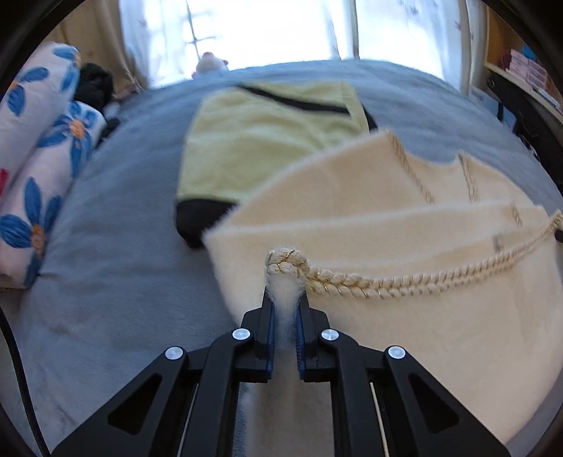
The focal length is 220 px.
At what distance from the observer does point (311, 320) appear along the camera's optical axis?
0.082 meters

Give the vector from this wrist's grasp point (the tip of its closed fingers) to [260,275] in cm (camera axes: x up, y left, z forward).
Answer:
(0.7, 1.4, 3.0)

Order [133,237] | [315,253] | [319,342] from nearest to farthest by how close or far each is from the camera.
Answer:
[319,342]
[315,253]
[133,237]

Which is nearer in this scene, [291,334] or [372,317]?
[291,334]

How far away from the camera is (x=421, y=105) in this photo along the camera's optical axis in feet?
1.249

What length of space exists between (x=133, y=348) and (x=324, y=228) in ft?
0.705

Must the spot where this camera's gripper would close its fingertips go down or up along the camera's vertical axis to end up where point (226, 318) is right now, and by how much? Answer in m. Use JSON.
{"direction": "down", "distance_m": 0.033}

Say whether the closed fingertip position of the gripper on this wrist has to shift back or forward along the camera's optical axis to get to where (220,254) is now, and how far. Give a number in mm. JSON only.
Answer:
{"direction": "forward", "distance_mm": 42}

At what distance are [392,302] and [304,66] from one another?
804 mm

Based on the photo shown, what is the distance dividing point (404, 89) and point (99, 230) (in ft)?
2.623

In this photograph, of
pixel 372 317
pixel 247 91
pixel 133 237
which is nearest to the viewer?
pixel 372 317

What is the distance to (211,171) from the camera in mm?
230

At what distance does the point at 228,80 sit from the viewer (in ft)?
1.849

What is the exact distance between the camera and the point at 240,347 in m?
0.070

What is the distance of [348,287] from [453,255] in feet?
0.360

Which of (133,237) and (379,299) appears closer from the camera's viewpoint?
(379,299)

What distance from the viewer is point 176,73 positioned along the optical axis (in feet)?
2.501

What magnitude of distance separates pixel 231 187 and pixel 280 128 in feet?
0.381

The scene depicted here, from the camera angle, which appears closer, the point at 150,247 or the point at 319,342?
the point at 319,342

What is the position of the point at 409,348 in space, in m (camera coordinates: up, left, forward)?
(-0.078, -0.091, 0.119)

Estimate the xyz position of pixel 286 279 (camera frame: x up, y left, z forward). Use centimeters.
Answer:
(-1.9, -0.3, 9.9)

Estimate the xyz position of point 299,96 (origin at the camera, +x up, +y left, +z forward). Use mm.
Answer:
(252, -35, 322)

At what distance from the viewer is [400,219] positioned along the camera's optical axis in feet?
0.576

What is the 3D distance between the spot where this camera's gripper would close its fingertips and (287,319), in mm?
35

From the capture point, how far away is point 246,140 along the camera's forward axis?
0.247m

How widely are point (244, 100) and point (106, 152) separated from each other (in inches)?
16.11

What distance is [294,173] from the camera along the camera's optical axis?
0.672ft
